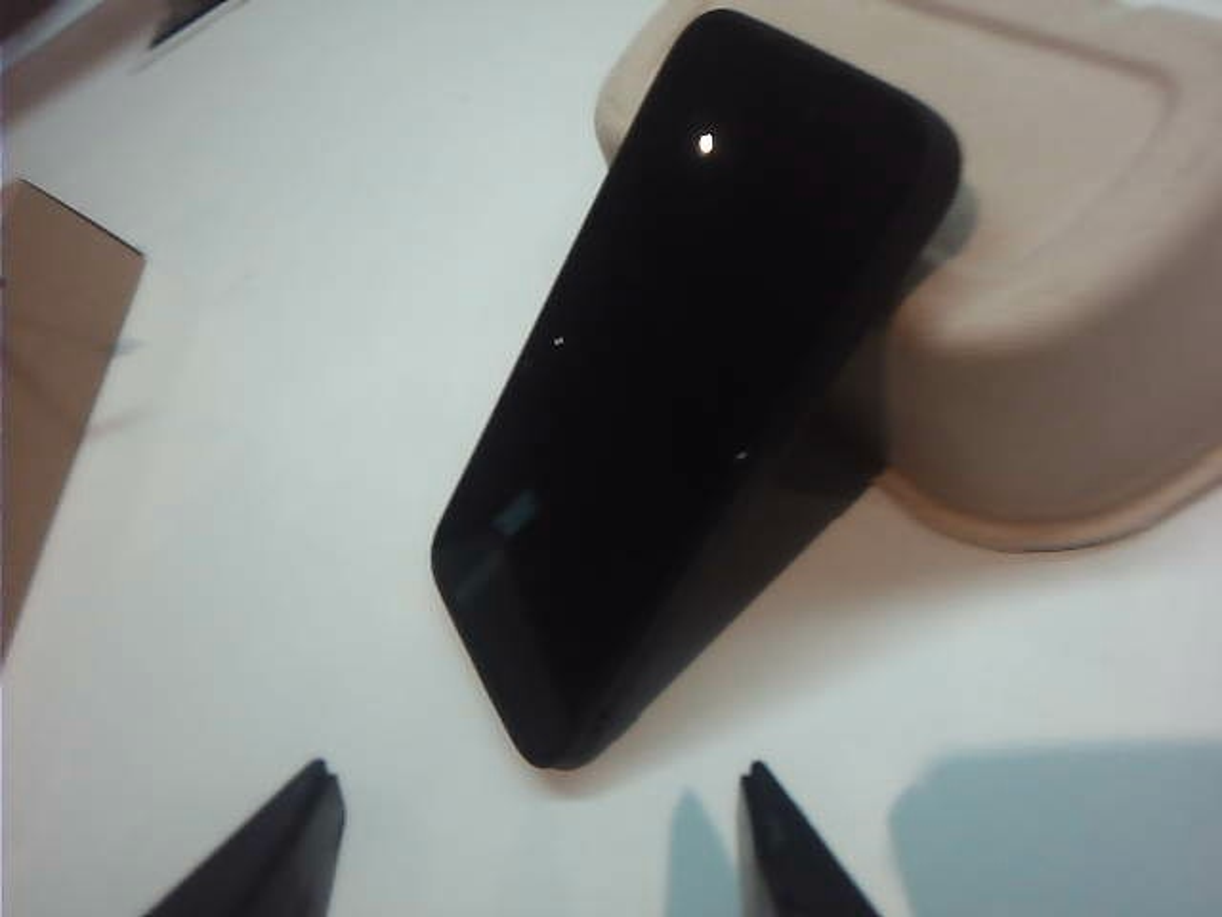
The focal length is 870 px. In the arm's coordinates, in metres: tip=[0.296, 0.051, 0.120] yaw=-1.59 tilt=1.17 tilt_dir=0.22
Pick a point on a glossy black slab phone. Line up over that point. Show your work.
Glossy black slab phone: at (688, 383)
Where the gripper would land: (822, 891)
Offset right in the image ~ -0.003 m
Offset up in the image ~ 0.089 m
Image right, in the arm's axes = (cos(yaw), sin(yaw)) = (cos(-1.59), sin(-1.59)) = (-0.019, -1.000)
Image up, in the arm's axes = (-sin(yaw), cos(yaw)) = (1.000, -0.019)
Move = offset right * image right + offset up * image up = -0.003 * (-0.019, -1.000) + 0.089 * (1.000, -0.019) = (0.089, 0.001) m
Target = tip + move = (0.296, 0.051) + (0.089, 0.001) = (0.385, 0.052) m
Length of the move = sqrt(0.089**2 + 0.001**2) = 0.089 m
Lined up before the move (within 0.02 m)? 0.089 >= 0.02, so no
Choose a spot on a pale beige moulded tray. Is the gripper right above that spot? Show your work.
Pale beige moulded tray: at (1070, 325)
Where the gripper would land: (822, 891)
Offset right in the image ~ 0.067 m
Offset up in the image ~ 0.078 m
Image right, in the arm's axes = (cos(yaw), sin(yaw)) = (cos(-1.59), sin(-1.59)) = (-0.019, -1.000)
Image up, in the arm's axes = (-sin(yaw), cos(yaw)) = (1.000, -0.019)
Move = offset right * image right + offset up * image up = 0.067 * (-0.019, -1.000) + 0.078 * (1.000, -0.019) = (0.077, -0.068) m
Target = tip + move = (0.296, 0.051) + (0.077, -0.068) = (0.373, -0.017) m
Length of the move = sqrt(0.077**2 + (-0.068)**2) = 0.103 m
Lined up (within 0.02 m)? 0.103 >= 0.02, so no
